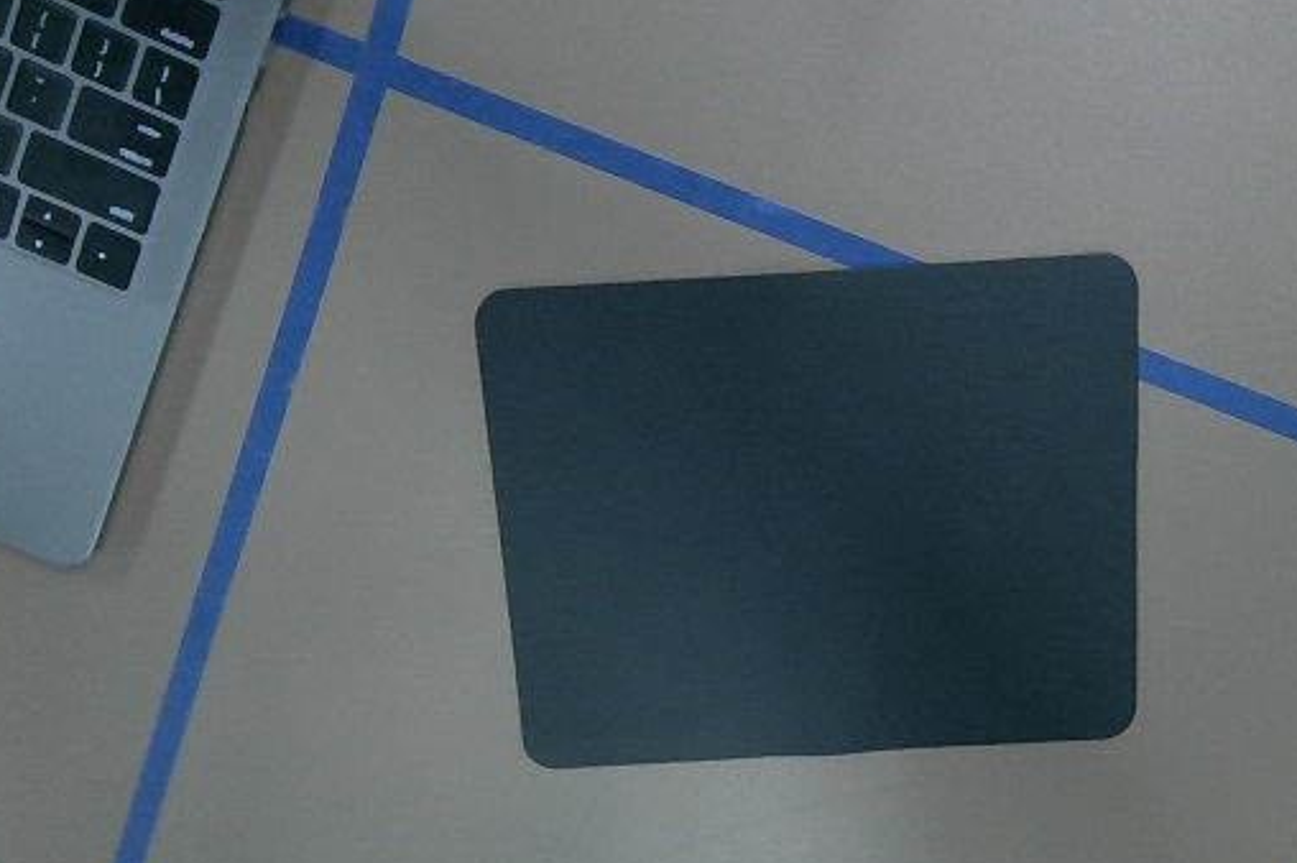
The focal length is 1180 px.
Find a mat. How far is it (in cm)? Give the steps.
Position in the image: (813, 506)
Edges: (502, 530), (1135, 494)
Size in the image = √((1135 - 502)² + (530 - 494)²) = 634 px
True size ≈ 20.8 cm
Distance from the camera = focal length · true size / size in the image = 1180 · 20.8 / 634 = 38.7 cm
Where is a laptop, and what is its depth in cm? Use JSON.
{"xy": [67, 172], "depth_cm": 35.6}
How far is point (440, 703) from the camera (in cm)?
40.2
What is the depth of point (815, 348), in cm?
37.6
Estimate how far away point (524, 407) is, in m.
0.38
